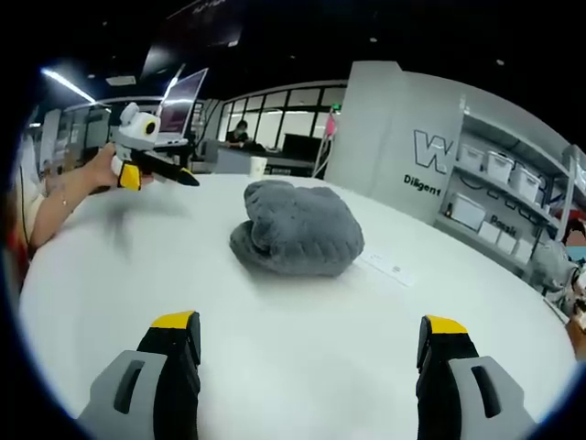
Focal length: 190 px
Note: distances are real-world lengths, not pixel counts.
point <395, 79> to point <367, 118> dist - 0.80 meters
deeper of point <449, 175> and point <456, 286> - Point <449, 175>
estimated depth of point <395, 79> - 1.89 meters
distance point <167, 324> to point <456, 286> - 0.45 meters
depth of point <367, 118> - 2.28 meters
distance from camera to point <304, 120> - 3.71 meters
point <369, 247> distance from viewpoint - 0.38 meters
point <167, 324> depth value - 0.07 meters
